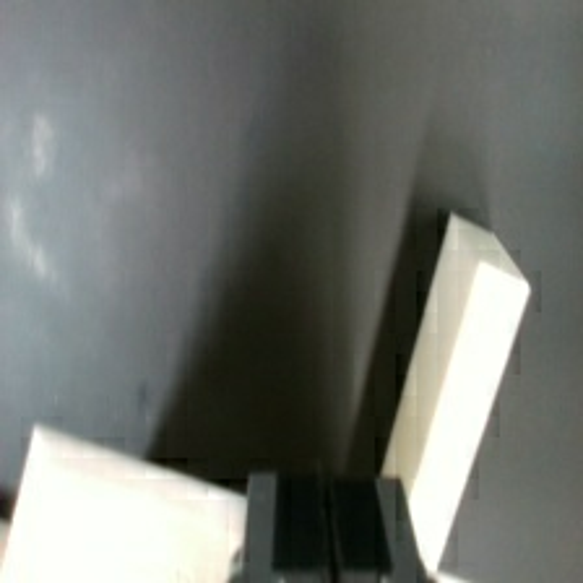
Judging from the image, how far is the spot at pixel [40, 235] from the spot at pixel [404, 204]? Answer in inches. A rough figure will do. Spell it out.

Six inches

how far the spot at pixel [196, 55] from the spot at pixel [428, 540]
Answer in inches. A rough figure will do. Spell it out.

Six inches

How far does the camera sit from the spot at pixel [108, 126]? Answer in inches. A rough figure will do. Spell it out.

Six inches

